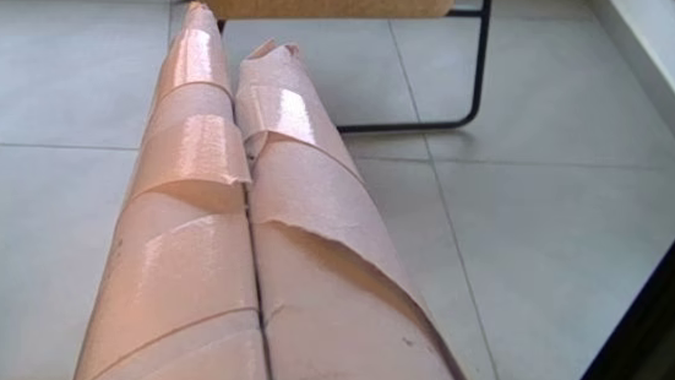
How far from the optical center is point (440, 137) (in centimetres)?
191.8

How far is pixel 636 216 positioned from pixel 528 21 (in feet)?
2.255

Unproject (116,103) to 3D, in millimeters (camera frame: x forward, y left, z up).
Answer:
(1849, 534, 207)

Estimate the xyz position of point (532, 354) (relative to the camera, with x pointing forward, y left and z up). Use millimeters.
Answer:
(1544, -339, -296)

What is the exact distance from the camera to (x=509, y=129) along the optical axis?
1.970m

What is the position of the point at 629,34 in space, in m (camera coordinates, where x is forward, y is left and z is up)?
(2.197, -0.735, 0.404)

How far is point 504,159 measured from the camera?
1.898 metres

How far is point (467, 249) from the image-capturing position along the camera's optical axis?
1.708 metres

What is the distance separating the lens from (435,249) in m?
1.705

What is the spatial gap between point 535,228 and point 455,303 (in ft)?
0.910

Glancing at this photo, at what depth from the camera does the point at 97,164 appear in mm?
1705

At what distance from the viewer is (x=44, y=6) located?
205.4cm

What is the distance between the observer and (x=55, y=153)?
1704mm

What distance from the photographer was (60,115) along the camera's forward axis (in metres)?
1.790

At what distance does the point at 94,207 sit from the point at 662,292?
1.067 metres
